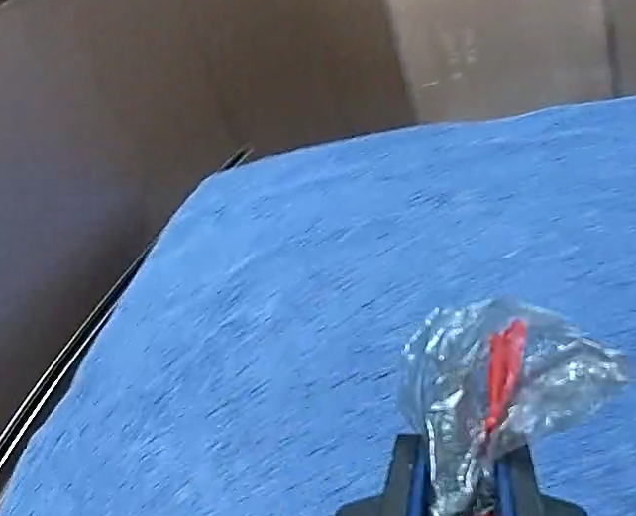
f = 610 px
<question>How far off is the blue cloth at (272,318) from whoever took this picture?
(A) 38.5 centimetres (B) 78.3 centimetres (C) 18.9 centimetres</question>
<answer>A</answer>
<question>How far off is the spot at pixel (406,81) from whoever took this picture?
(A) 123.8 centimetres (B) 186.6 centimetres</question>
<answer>A</answer>
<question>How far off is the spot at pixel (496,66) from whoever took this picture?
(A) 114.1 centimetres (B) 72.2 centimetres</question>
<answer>A</answer>
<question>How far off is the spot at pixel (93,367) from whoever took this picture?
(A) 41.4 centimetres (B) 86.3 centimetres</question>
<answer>A</answer>
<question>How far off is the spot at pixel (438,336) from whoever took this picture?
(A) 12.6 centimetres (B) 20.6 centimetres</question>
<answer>A</answer>
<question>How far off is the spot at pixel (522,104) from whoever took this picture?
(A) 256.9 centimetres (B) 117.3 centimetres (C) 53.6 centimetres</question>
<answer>B</answer>
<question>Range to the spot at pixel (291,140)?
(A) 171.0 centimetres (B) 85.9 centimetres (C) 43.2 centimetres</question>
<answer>B</answer>
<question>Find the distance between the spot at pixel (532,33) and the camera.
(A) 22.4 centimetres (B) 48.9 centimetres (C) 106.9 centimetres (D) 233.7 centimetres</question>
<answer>C</answer>
